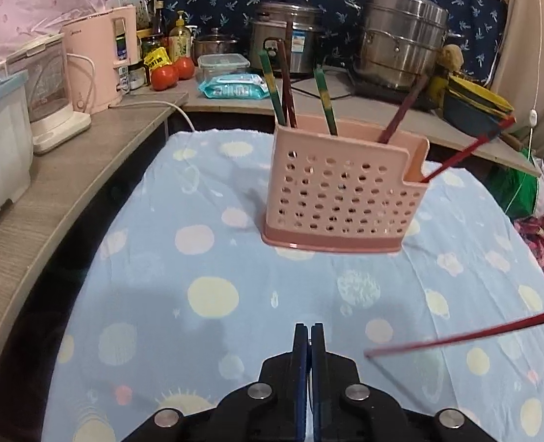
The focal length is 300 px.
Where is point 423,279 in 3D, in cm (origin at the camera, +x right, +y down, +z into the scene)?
(19.0, 7.1, 34.1)

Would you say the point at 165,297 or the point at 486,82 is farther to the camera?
the point at 486,82

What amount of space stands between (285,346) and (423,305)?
0.17 meters

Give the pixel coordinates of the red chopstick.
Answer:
(465, 338)

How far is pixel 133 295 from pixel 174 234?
0.322ft

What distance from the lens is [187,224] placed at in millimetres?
380

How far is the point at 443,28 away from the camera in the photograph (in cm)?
68.4

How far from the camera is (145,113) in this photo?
22.80 inches

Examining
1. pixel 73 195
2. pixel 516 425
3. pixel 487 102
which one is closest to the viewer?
pixel 516 425

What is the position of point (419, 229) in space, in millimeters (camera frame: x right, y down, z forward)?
(222, 10, 418)

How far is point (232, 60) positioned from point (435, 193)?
2.311 ft

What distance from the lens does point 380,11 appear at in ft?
2.30

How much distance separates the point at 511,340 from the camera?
0.27m

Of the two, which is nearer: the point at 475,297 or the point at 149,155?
the point at 475,297

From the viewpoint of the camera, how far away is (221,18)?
3.475 feet

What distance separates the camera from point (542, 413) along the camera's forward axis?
0.19 meters

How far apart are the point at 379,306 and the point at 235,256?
17.4 cm

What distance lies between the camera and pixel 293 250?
0.36 m
